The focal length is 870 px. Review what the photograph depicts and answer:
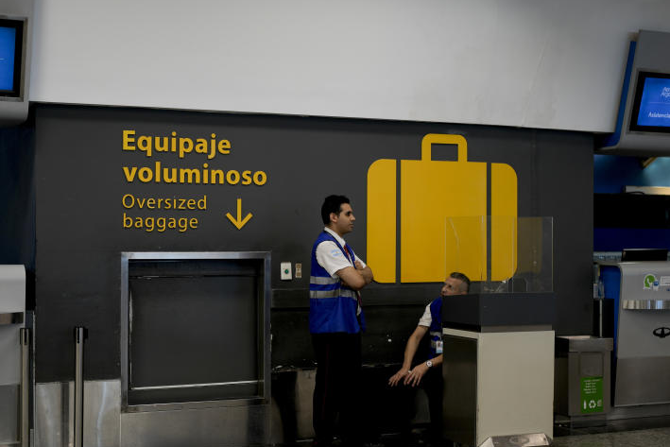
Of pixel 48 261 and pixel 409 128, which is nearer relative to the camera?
pixel 48 261

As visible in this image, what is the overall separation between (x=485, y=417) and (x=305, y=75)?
2.62m

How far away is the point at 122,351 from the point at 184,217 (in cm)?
99

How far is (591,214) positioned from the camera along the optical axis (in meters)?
7.39

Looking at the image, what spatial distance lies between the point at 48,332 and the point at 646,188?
687 cm

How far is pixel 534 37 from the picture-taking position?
6782 mm

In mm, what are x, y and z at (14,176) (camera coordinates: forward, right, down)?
(6487, -2431, -359)

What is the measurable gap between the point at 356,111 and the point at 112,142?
5.78 feet

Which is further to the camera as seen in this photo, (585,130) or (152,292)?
(585,130)

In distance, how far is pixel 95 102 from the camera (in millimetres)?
5577

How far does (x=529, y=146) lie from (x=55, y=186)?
373 centimetres

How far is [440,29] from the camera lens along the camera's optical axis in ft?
21.2

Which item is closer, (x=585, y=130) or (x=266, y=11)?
(x=266, y=11)

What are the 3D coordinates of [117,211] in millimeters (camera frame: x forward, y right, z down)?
(5760, -1457, -83)

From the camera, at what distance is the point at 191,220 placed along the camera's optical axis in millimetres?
5965

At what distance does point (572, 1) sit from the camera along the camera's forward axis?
22.5 feet

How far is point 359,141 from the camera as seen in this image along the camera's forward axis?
6493mm

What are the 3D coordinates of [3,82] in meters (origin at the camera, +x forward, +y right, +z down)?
(5.30, -2.06, -0.87)

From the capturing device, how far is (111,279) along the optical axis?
18.8 ft

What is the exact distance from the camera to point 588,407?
6940mm

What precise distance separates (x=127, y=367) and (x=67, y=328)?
0.47 metres
